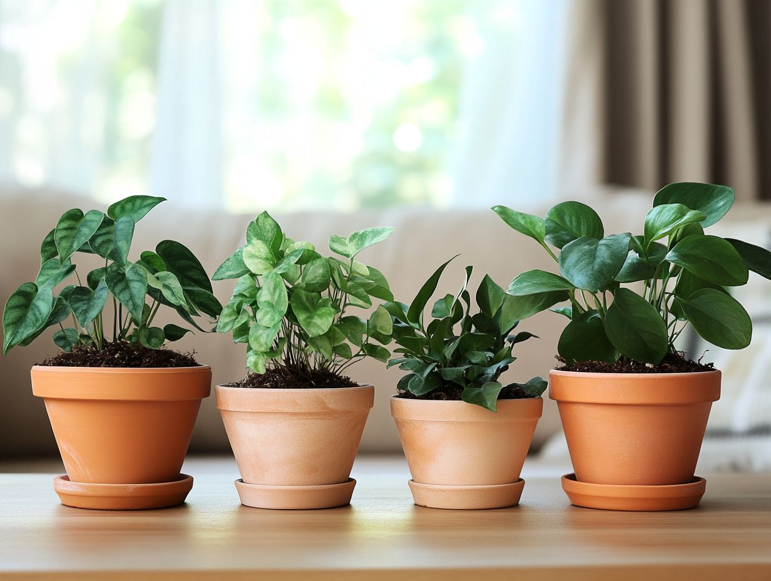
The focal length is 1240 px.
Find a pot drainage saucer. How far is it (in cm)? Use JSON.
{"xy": [633, 495], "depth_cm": 101.4}
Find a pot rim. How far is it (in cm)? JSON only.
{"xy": [121, 384], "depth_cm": 99.8}
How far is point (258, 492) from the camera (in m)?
1.017
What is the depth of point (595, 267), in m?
0.947
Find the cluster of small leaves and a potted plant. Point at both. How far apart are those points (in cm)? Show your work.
Cluster of small leaves: pixel (304, 302), depth ≈ 99.2 cm
Potted plant: pixel (299, 362), depth ≈ 103.8 cm
Offset in the image plane ≈ 5.2 cm
Depth offset = 103.8 − 99.2 = 4.6 cm
Total distance = √(offset in the image plane² + depth offset²) = √(5.2² + 4.6²) = 6.9 cm
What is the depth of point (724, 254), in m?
0.972
